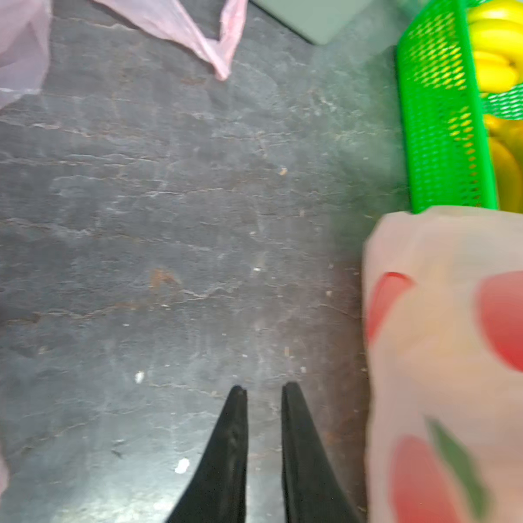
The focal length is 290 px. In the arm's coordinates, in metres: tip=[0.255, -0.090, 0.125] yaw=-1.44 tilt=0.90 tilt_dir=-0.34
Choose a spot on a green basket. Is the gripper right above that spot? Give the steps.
Green basket: pixel (445, 107)
Where the gripper would land: (176, 385)
Gap right in the image ≈ 0.242 m
Gap up in the image ≈ 0.251 m
Image right, in the arm's axes = (cos(yaw), sin(yaw)) = (cos(-1.44), sin(-1.44)) = (0.130, -0.991)
Image up, in the arm's axes = (-sin(yaw), cos(yaw)) = (0.991, 0.130)
Move = gap right × image right + gap up × image up = 0.242 × (0.130, -0.991) + 0.251 × (0.991, 0.130) = (0.280, -0.207) m
New position = tip + move = (0.255, -0.090) + (0.280, -0.207) = (0.535, -0.297) m
Length of the move = √(0.280² + (-0.207)²) = 0.348 m
Lined up (within 0.02 m)? 0.348 ≥ 0.02, so no
